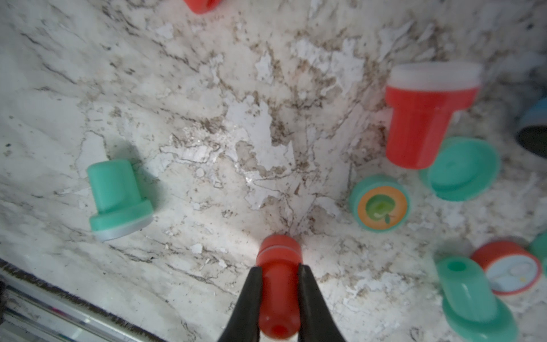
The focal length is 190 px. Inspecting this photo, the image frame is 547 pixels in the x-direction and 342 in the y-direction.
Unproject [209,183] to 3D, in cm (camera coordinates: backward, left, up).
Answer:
(-10.6, 3.6, -0.7)

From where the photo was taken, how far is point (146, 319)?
15.1 cm

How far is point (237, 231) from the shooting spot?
0.114 meters

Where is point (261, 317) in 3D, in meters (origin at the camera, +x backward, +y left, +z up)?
(-0.074, 0.005, -0.053)

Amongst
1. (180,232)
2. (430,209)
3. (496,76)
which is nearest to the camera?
(496,76)

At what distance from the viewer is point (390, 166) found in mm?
92

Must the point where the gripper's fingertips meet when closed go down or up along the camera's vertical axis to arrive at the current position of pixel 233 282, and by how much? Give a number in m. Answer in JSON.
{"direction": "down", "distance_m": 0.020}

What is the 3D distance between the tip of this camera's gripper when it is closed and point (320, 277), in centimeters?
3.8

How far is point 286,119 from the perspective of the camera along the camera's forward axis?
9.1 centimetres

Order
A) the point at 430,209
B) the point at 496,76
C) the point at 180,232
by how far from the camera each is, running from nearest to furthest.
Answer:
the point at 496,76, the point at 430,209, the point at 180,232

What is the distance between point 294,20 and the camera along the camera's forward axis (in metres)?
0.078

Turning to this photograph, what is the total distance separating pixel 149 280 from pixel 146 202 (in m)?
0.068

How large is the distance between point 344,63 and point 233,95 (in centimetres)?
5.1

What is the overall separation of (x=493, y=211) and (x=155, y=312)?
22.3cm

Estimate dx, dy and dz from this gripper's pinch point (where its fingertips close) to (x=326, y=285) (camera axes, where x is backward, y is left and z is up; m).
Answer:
(-0.024, -0.032, -0.017)

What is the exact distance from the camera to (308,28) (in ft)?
0.256

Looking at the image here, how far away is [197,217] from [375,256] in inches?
4.17

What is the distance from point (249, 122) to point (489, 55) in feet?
0.328

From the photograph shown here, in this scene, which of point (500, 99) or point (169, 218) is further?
point (169, 218)

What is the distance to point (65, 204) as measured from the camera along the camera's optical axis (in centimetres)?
12.2

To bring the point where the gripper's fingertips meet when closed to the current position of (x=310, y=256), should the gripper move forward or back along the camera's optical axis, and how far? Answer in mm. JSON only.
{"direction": "forward", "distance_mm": 19}

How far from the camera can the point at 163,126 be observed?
9.8 centimetres

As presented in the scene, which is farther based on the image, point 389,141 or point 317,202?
point 317,202

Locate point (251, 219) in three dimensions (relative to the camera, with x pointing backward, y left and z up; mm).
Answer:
(-110, 14, -27)

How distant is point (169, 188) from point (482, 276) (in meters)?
0.163

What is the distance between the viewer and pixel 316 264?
115 mm
